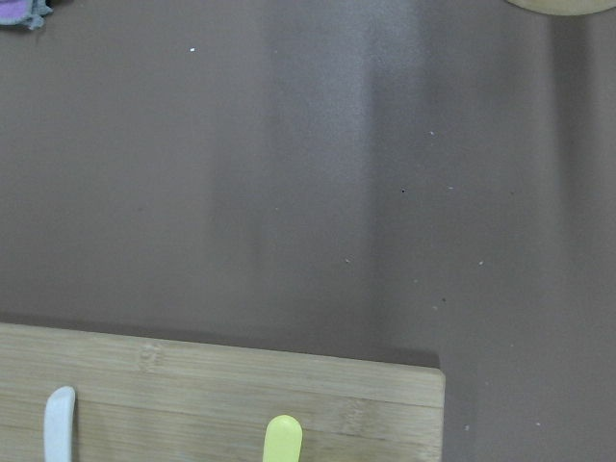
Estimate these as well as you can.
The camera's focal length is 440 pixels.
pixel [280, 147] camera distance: 31 centimeters.
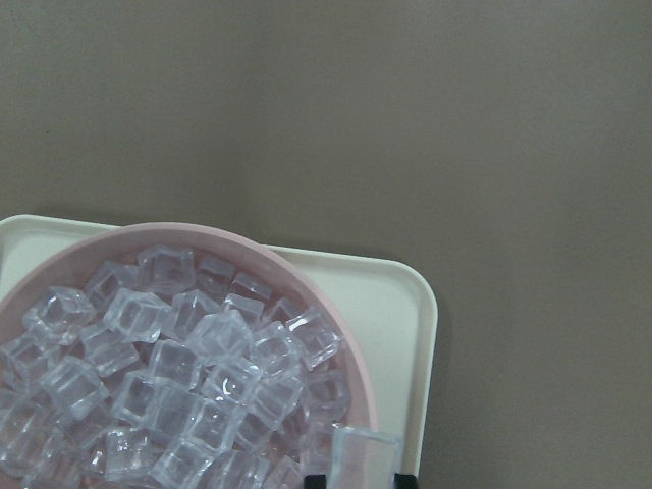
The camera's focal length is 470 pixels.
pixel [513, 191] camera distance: 31 centimeters.
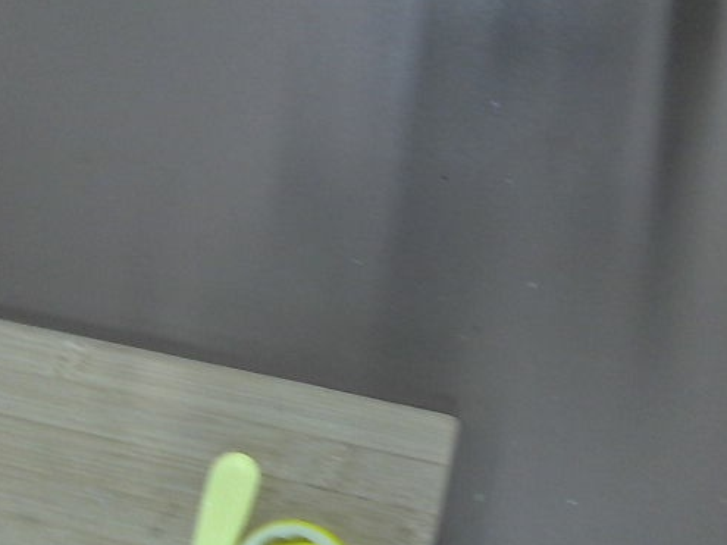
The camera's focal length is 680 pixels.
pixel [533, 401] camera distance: 32 centimeters.
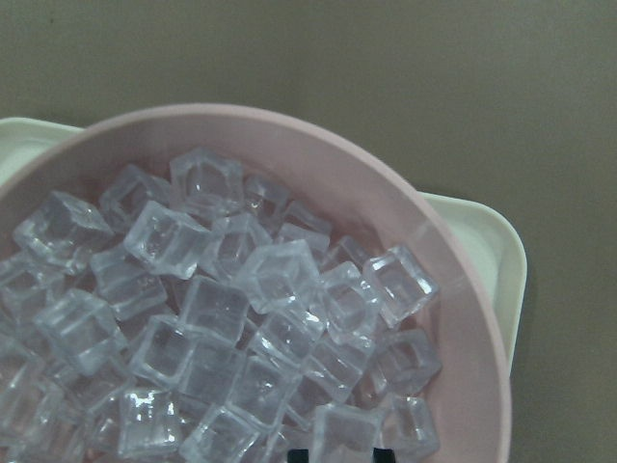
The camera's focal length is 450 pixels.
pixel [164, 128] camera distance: 15 centimeters.
